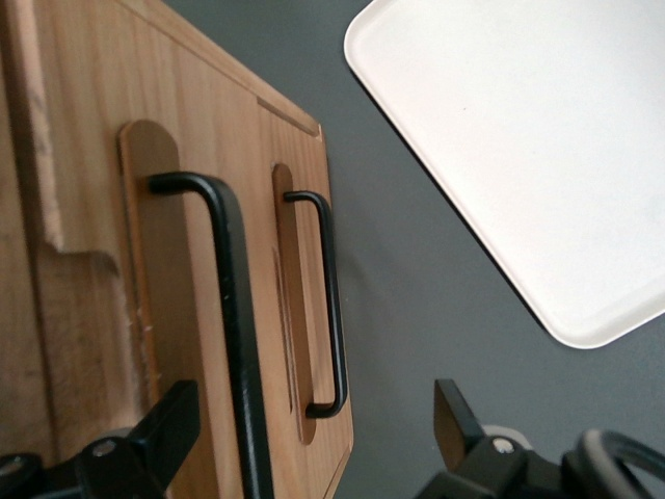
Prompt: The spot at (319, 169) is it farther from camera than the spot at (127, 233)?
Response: Yes.

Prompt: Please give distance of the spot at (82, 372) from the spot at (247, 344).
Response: About 5 cm.

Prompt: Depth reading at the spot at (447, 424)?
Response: About 12 cm.

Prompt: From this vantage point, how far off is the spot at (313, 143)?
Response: About 38 cm.

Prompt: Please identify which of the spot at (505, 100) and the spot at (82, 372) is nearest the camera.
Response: The spot at (82, 372).

